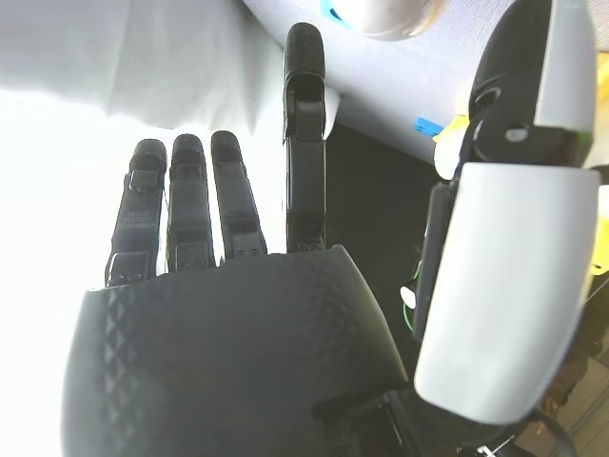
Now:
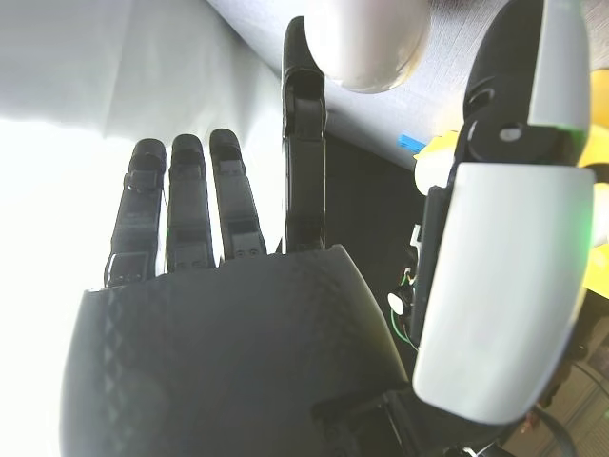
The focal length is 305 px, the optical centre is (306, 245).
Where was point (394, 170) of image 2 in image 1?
[406, 161]
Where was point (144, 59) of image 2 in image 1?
[149, 32]
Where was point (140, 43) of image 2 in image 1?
[145, 14]
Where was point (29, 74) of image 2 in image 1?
[26, 43]
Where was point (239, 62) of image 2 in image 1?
[248, 40]
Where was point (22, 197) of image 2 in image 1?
[21, 178]
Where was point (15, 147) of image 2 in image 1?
[13, 122]
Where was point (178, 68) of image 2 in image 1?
[185, 43]
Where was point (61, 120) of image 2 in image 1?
[62, 95]
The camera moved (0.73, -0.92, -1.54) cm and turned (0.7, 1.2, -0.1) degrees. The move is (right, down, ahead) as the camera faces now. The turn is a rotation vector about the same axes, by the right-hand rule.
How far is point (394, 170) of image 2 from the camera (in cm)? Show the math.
Match in image 1: (406, 161)
Lens distortion: small
Without the rotation = (406, 161) rotated by (-0.7, -1.2, 0.1) degrees = (399, 166)
Disparity in x = 399 - 394 = 5 px, too small to triangulate
Depth by eye ≈ 73.2 cm
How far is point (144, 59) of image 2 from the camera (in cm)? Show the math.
Match in image 1: (149, 32)
Lens distortion: too large to triangulate
Depth by eye ≈ 22.9 cm
